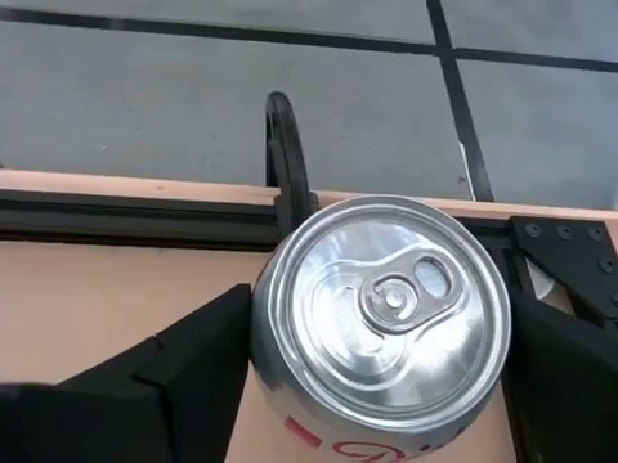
Estimate the distance from the camera to the silver can located at (x=380, y=338). Answer in inches. A rough figure will do. Tell me briefly.

The depth is 3 inches.

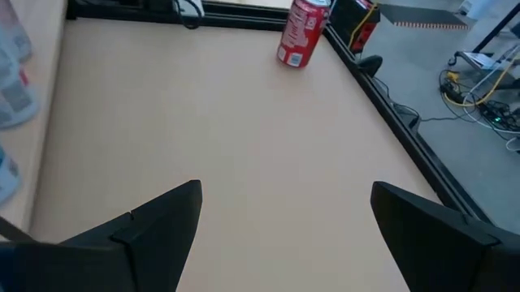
Estimate the distance from the camera to the red Coca-Cola can located at (x=309, y=11). Answer in inches. A rough figure will do. Tell me briefly.

The depth is 16 inches.

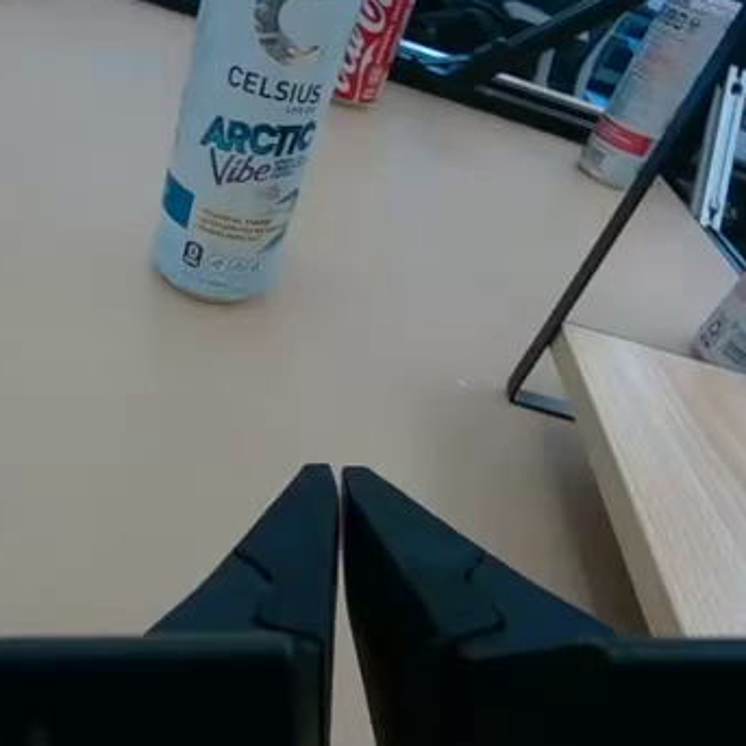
Estimate the distance from the camera to the white-and-blue canned beverage located at (x=277, y=20). Answer in inches. A rough figure will do. Tell me briefly.

The depth is 10 inches.

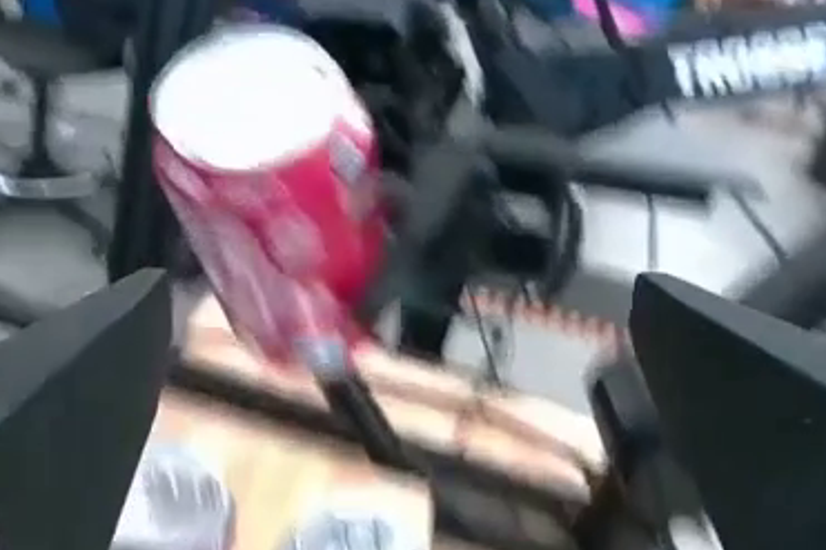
Estimate the distance from the camera to the red Coca-Cola can located at (x=263, y=154). Answer in inches. A rough figure will do. Tell me briefly.

The depth is 7 inches.

